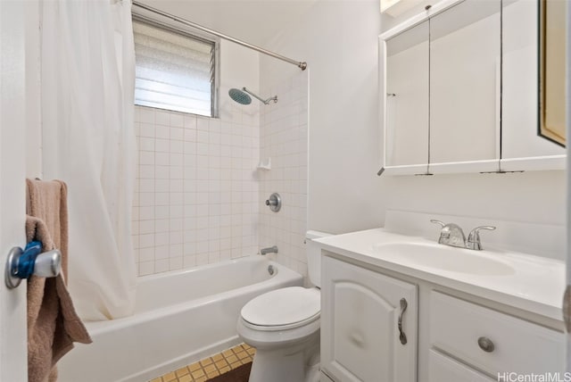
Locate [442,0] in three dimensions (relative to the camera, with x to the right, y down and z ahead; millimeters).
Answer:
(672, -812, 1043)

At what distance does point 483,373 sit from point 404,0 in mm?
1469

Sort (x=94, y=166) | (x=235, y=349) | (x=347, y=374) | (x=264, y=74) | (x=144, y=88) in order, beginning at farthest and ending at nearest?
(x=264, y=74) → (x=144, y=88) → (x=235, y=349) → (x=94, y=166) → (x=347, y=374)

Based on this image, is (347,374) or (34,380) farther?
(347,374)

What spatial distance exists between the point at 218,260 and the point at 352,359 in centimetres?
155

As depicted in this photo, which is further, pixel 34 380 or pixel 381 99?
pixel 381 99

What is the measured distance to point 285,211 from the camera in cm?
206

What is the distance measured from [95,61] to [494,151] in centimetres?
189

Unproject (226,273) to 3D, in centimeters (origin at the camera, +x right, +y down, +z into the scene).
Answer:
(-52, 72, 214)

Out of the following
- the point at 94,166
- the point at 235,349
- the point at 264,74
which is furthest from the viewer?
the point at 264,74

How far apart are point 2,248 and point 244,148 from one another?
2050 mm

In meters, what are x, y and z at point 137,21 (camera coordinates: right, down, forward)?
(-1.16, -1.33, 1.92)

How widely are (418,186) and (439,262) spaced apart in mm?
367

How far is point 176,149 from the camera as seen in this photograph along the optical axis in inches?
77.5

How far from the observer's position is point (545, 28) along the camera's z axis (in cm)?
37

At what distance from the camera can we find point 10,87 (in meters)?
0.35

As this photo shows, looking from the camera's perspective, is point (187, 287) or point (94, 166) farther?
point (187, 287)

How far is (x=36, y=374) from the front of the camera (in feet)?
1.59

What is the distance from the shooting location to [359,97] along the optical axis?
1434 millimetres

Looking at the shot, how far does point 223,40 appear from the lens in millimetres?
2199

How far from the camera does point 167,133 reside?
1.93 m

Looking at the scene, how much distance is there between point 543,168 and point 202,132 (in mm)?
2056

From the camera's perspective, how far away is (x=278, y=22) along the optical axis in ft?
6.45
